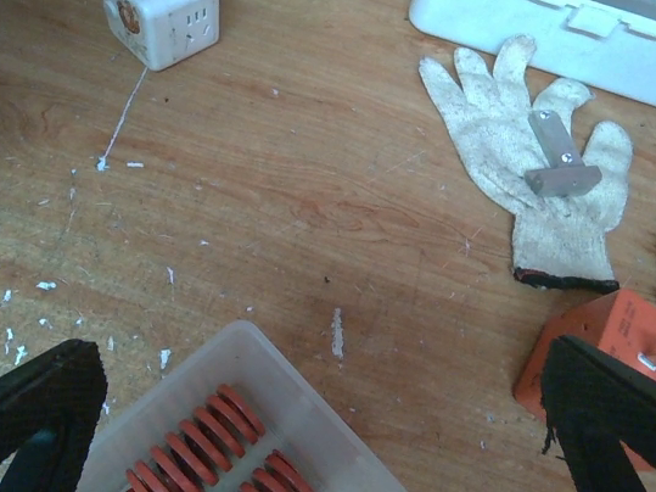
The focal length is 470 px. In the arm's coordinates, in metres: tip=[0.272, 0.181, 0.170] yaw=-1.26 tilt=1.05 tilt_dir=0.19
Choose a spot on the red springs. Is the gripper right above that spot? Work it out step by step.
Red springs: at (218, 443)
Where the gripper would land: (266, 440)
Offset right in the picture ~ -0.021 m
Offset up in the picture ~ -0.004 m
Picture right, in the arm's axes = (cos(yaw), sin(yaw)) = (cos(-1.26), sin(-1.26)) = (0.306, -0.952)
Picture up, in the arm's axes = (-sin(yaw), cos(yaw)) = (0.952, 0.306)
Move = offset right * picture right + offset up * picture up = -0.021 * (0.306, -0.952) + (-0.004) * (0.952, 0.306) = (-0.010, 0.019) m
Target = tip + move = (0.272, 0.181) + (-0.010, 0.019) = (0.262, 0.200) m
Length of the move = sqrt((-0.010)**2 + 0.019**2) = 0.021 m
Lined up (within 0.02 m)? 0.021 >= 0.02, so no
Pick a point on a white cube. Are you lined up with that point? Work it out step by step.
White cube: at (158, 3)
Where the gripper would land: (266, 440)
Offset right in the picture ~ -0.086 m
Offset up in the picture ~ 0.238 m
Picture right, in the arm's axes = (cos(yaw), sin(yaw)) = (cos(-1.26), sin(-1.26)) = (0.306, -0.952)
Picture up, in the arm's axes = (-sin(yaw), cos(yaw)) = (0.952, 0.306)
Move = offset right * picture right + offset up * picture up = -0.086 * (0.306, -0.952) + 0.238 * (0.952, 0.306) = (0.200, 0.155) m
Target = tip + move = (0.272, 0.181) + (0.200, 0.155) = (0.472, 0.336) m
Length of the move = sqrt(0.200**2 + 0.155**2) = 0.253 m
Lined up (within 0.02 m)? 0.253 >= 0.02, so no
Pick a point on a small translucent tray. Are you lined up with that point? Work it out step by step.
Small translucent tray: at (253, 350)
Where the gripper would land: (266, 440)
Offset right in the picture ~ -0.011 m
Offset up in the picture ~ 0.025 m
Picture right, in the arm's axes = (cos(yaw), sin(yaw)) = (cos(-1.26), sin(-1.26)) = (0.306, -0.952)
Picture up, in the arm's axes = (-sin(yaw), cos(yaw)) = (0.952, 0.306)
Move = offset right * picture right + offset up * picture up = -0.011 * (0.306, -0.952) + 0.025 * (0.952, 0.306) = (0.020, 0.018) m
Target = tip + move = (0.272, 0.181) + (0.020, 0.018) = (0.292, 0.199) m
Length of the move = sqrt(0.020**2 + 0.018**2) = 0.027 m
Lined up (within 0.02 m)? 0.027 >= 0.02, so no
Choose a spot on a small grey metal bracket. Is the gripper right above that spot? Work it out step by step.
Small grey metal bracket: at (558, 158)
Where the gripper would land: (266, 440)
Offset right in the picture ~ 0.198 m
Offset up in the picture ~ 0.183 m
Picture right, in the arm's axes = (cos(yaw), sin(yaw)) = (cos(-1.26), sin(-1.26)) = (0.306, -0.952)
Picture up, in the arm's axes = (-sin(yaw), cos(yaw)) = (0.952, 0.306)
Move = offset right * picture right + offset up * picture up = 0.198 * (0.306, -0.952) + 0.183 * (0.952, 0.306) = (0.235, -0.132) m
Target = tip + move = (0.272, 0.181) + (0.235, -0.132) = (0.507, 0.049) m
Length of the move = sqrt(0.235**2 + (-0.132)**2) = 0.270 m
Lined up (within 0.02 m)? 0.270 >= 0.02, so no
